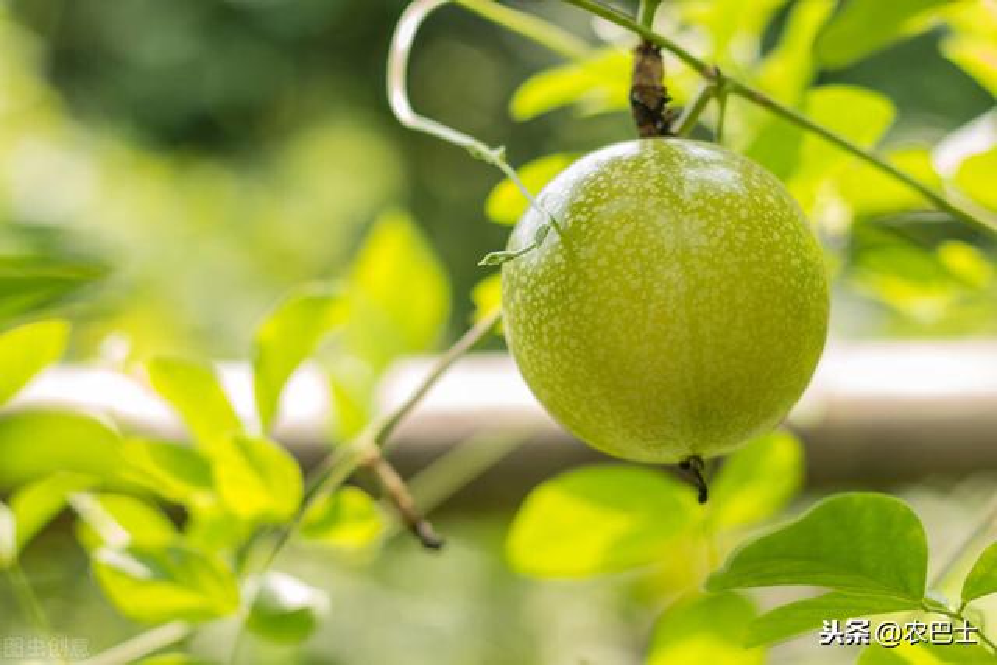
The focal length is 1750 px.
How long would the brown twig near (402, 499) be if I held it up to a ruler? around 2.7 cm
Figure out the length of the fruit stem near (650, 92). around 1.8 cm
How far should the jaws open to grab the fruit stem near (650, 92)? around 0.7 cm
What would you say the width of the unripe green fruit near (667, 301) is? around 5.6 cm
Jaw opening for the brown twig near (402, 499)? around 0.5 cm
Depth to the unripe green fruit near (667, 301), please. around 29.9 cm
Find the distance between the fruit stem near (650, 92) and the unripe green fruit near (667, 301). around 5.3 cm
